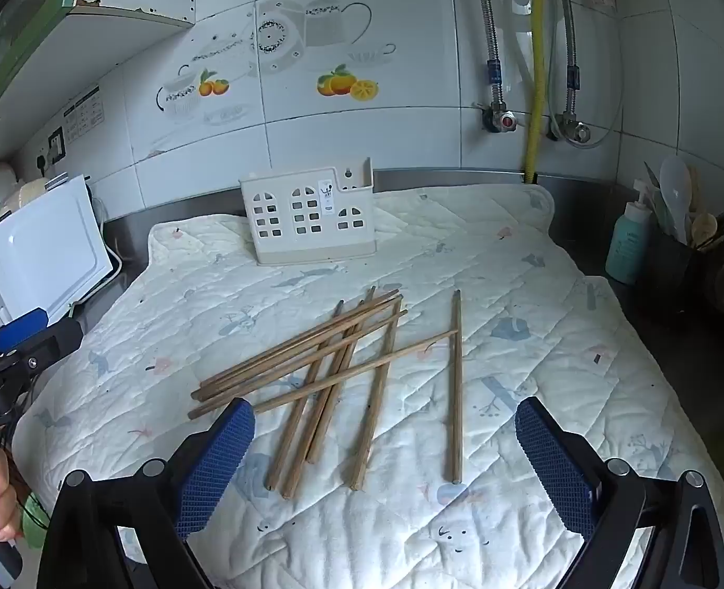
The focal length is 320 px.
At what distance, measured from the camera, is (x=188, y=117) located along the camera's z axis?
18.92 inches

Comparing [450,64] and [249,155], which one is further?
[249,155]

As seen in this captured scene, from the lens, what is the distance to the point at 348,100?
1.512 feet

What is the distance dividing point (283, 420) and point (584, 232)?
590 mm

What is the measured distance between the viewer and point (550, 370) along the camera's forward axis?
25.0 centimetres

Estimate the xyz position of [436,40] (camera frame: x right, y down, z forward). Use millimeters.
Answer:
(110, -411, 388)

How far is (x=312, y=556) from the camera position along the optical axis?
0.476ft

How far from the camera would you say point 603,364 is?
24.2 cm

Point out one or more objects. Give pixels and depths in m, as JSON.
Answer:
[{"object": "yellow hose", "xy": [539, 59], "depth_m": 0.342}]

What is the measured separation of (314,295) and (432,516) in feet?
0.976

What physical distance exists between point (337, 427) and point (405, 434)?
0.174ft

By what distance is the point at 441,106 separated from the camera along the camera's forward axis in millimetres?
450

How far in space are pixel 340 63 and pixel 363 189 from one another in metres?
0.233

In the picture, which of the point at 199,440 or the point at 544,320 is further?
the point at 544,320

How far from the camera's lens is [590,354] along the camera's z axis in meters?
0.257

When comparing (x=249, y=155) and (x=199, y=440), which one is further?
(x=249, y=155)

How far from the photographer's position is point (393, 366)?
28.4cm

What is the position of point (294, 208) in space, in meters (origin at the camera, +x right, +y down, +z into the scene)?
(-0.097, -0.123, 0.444)
